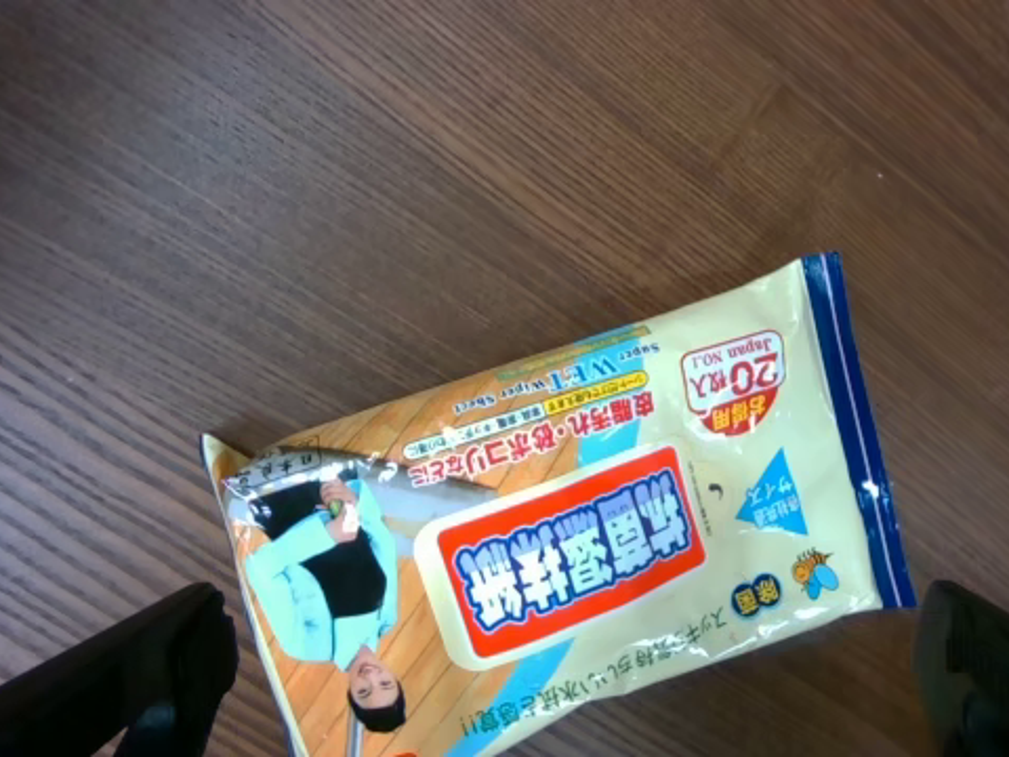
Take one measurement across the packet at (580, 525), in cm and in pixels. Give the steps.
True span ~ 21.8 cm
Endpoints: (252, 623), (875, 438)
Span in the image = sqrt((875 - 252)**2 + (623 - 438)**2) = 650 px
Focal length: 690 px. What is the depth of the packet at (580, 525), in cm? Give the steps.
Distance from the camera = focal length * true span / span in the image = 690 * 21.8 / 650 = 23.1 cm
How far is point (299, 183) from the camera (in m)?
0.220
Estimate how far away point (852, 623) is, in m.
0.277
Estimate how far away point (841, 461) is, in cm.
24.6
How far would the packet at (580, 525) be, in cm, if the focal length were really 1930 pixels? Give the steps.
Distance from the camera = focal length * true span / span in the image = 1930 * 21.8 / 650 = 64.7 cm
